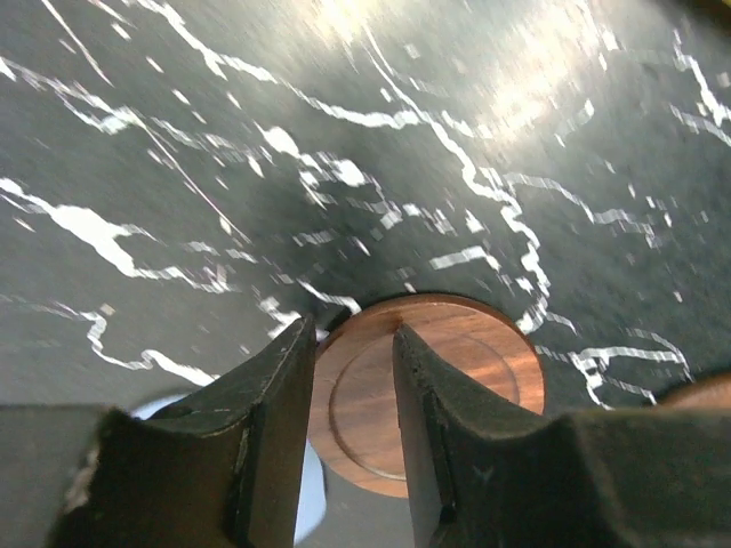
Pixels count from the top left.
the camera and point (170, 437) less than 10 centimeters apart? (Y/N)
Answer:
Y
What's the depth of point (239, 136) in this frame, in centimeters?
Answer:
Looks like 13.1 centimeters.
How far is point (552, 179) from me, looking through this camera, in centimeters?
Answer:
About 13.7 centimeters from the camera.
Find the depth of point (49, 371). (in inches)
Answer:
I'd estimate 6.5 inches.
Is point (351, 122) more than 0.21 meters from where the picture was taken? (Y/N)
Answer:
N
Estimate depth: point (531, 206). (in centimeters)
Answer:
Maybe 14.0 centimeters.
